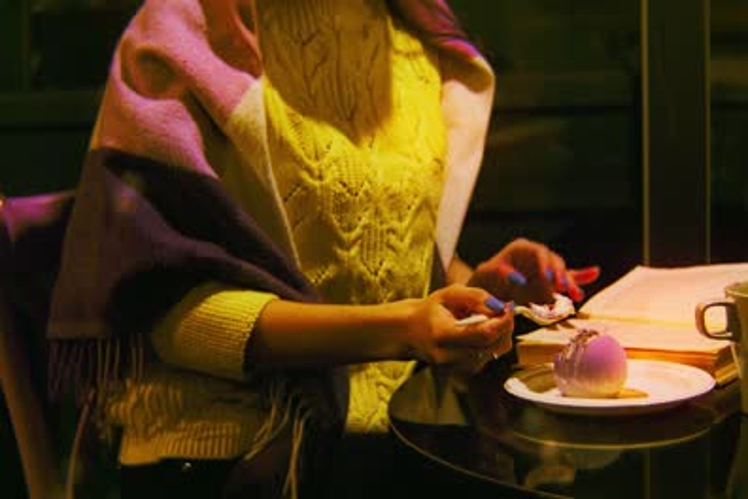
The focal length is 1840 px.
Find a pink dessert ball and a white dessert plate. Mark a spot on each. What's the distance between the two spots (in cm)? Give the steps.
Pink dessert ball: at (590, 365), depth ≈ 138.4 cm
White dessert plate: at (639, 378), depth ≈ 144.9 cm
Gap across the image ≈ 4.6 cm
Depth gap = 144.9 - 138.4 = 6.5 cm
Distance = √(gap across the image² + depth gap²) = √(4.6² + 6.5²) = 8.0 cm
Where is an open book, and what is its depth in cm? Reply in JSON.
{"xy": [660, 314], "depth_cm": 160.1}
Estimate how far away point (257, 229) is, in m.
1.510
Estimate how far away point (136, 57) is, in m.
1.520
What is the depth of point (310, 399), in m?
1.533
